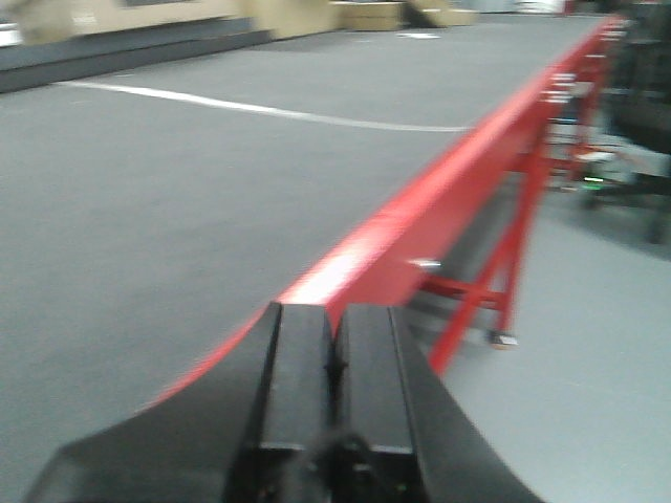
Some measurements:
- The spot at (x=89, y=93) to the spot at (x=411, y=213), how far (cm)? Tell me briefly.
- It's about 84.5 cm.
- Work out how far the spot at (x=568, y=403) is from the camera's viewpoint. (in cm) Tell me briefly.
- The camera is 140.6 cm from the spot at (x=568, y=403).
- What distance separates the spot at (x=568, y=333) from the camera (cm)? Tell me briefly.
- It's 166.0 cm away.
- Which is the more faraway one, the spot at (x=43, y=66) or the spot at (x=411, y=213)? Tell me briefly.
- Farther: the spot at (x=43, y=66)
- In this image, which is closer: the spot at (x=549, y=97) or the spot at (x=663, y=274)? Tell me briefly.
- That would be the spot at (x=549, y=97).
